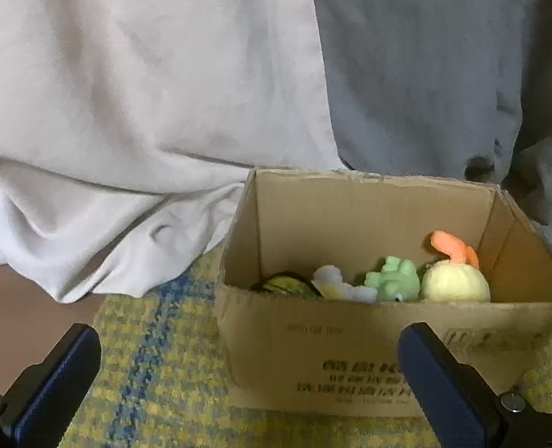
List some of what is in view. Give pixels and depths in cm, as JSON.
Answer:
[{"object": "open cardboard box", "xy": [378, 353], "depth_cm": 20.9}]

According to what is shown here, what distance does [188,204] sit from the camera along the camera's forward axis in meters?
0.438

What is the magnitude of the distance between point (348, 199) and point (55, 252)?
305 millimetres

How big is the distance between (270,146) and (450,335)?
0.257 metres

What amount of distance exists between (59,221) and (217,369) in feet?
0.768

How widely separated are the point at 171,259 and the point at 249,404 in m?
0.195

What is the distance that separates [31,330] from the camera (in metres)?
0.341

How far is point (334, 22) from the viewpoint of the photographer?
333 millimetres

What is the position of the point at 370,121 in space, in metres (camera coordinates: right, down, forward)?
(0.108, -0.116, 0.393)

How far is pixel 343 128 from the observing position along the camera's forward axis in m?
0.416

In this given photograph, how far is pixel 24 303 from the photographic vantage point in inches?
14.76

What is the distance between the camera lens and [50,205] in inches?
13.47

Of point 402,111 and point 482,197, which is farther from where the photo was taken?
point 402,111

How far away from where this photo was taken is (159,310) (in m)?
0.375

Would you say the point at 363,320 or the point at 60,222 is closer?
the point at 363,320

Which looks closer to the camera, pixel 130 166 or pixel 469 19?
pixel 469 19

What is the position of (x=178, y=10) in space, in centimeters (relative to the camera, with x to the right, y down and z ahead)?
(-8.1, -18.2, 26.5)

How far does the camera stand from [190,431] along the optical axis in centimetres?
26.2
